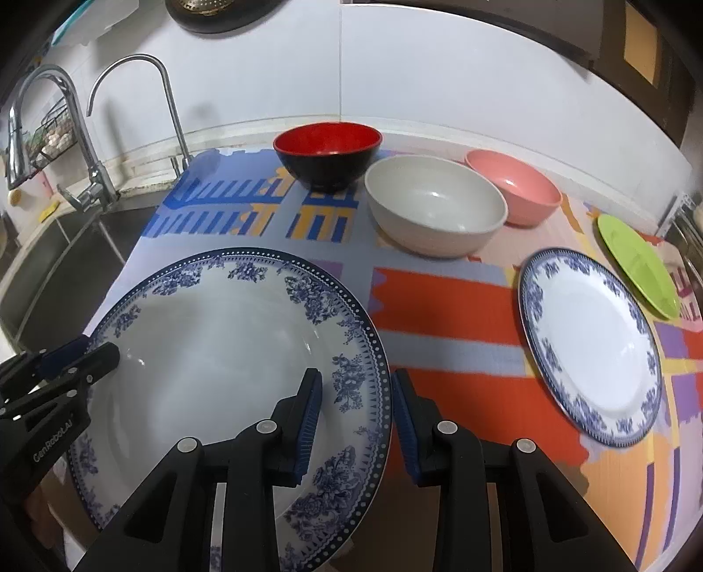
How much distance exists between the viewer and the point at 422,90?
270 millimetres

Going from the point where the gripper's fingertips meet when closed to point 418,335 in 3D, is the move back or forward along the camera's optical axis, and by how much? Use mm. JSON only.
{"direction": "forward", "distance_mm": 50}

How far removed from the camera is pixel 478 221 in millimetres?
228

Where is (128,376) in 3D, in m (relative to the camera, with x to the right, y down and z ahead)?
(-0.146, 0.047, 0.124)

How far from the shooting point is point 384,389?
111mm

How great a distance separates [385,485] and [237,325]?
0.13 m

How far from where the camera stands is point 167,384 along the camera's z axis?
137 mm

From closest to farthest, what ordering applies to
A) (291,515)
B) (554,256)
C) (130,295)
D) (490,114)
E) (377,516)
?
(291,515), (377,516), (130,295), (554,256), (490,114)

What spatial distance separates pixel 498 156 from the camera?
0.28 meters

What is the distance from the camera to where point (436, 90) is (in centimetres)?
26.6

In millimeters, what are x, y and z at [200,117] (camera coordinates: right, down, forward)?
(-257, -305, 314)

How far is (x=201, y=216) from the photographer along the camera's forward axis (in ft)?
0.86

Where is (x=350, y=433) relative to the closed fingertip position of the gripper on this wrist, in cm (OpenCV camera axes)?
(-0.3, 1.7, -2.7)

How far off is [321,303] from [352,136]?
0.792ft

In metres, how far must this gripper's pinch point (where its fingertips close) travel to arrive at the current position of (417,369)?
0.05

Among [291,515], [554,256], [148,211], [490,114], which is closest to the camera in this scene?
[291,515]

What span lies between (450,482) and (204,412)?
0.14 m

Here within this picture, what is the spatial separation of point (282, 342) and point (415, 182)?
0.20 meters

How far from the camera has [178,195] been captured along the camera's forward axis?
0.29 m

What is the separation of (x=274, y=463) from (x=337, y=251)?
0.18m

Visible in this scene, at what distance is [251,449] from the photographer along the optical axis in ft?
0.21

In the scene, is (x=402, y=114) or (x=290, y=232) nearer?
(x=290, y=232)

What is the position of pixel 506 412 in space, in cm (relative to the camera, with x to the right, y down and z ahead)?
(9.7, 7.0, 14.4)

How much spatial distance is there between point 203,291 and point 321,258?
3.92 inches

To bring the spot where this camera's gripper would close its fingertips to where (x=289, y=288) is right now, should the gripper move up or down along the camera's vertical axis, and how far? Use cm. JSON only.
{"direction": "up", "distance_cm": 4.5}

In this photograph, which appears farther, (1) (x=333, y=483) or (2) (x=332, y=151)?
(2) (x=332, y=151)
